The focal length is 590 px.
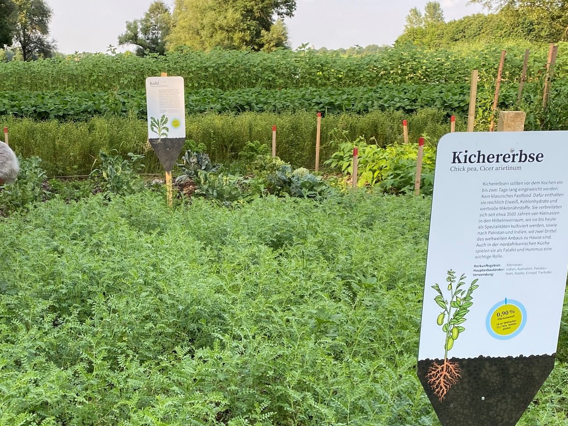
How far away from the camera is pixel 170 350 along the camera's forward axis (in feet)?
11.0

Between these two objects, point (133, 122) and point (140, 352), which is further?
point (133, 122)

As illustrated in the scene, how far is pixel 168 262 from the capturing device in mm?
3945

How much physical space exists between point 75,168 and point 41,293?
5.40 m

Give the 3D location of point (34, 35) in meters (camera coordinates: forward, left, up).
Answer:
(69.44, 30.04, 21.34)

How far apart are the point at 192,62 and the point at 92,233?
40.1ft

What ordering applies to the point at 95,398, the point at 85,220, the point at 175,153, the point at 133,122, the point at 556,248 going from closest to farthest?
the point at 556,248, the point at 95,398, the point at 85,220, the point at 175,153, the point at 133,122

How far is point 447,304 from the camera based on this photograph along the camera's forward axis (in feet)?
6.36

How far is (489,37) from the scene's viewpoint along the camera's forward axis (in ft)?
129

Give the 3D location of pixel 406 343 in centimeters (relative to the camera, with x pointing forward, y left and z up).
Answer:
(342, -68, -74)

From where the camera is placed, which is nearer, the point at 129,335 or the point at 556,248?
the point at 556,248

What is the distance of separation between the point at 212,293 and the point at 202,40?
66.7 m

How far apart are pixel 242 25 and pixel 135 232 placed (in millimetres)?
61356

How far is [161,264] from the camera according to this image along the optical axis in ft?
12.8

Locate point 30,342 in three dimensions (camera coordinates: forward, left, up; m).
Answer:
(2.89, 1.30, -0.67)

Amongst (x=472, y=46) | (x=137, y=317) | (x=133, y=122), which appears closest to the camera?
(x=137, y=317)

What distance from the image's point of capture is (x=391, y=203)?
6342mm

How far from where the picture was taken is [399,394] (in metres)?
2.87

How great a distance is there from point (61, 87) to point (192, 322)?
515 inches

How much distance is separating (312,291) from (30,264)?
1957 mm

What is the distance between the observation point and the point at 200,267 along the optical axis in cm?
416

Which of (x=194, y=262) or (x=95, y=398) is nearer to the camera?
(x=95, y=398)

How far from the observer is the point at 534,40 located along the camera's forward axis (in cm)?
3458
